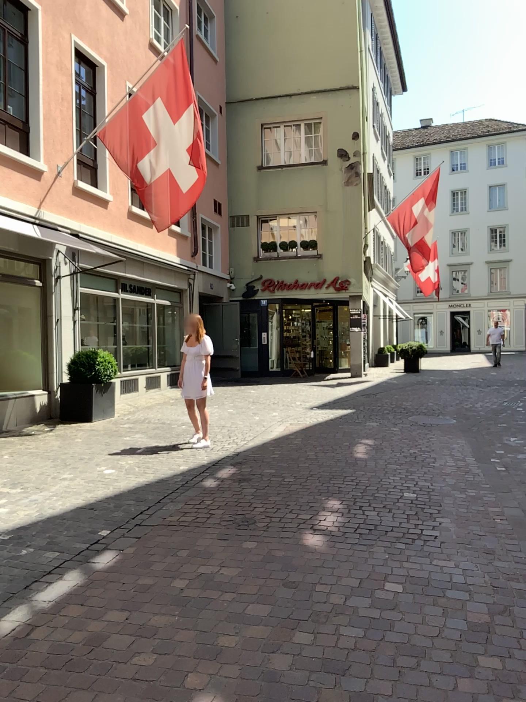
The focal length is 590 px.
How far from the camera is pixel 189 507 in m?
4.68

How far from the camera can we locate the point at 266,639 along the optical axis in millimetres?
2656

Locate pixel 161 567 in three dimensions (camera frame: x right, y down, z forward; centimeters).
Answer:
(-61, 131, 352)

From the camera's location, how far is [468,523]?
4.21m

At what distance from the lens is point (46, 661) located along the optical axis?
2510 millimetres

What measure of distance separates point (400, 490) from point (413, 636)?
2275 mm

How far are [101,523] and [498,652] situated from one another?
291 cm

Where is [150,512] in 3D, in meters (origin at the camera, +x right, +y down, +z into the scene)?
(-0.89, 1.29, 4.62)

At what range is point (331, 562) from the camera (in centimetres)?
351

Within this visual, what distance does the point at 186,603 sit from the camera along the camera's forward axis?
9.94 ft

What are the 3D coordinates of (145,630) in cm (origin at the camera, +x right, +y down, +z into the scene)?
(-56, 132, 276)

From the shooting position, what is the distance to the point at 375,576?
332 cm

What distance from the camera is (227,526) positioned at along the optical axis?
4180 millimetres

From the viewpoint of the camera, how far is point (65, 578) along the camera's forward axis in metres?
3.40
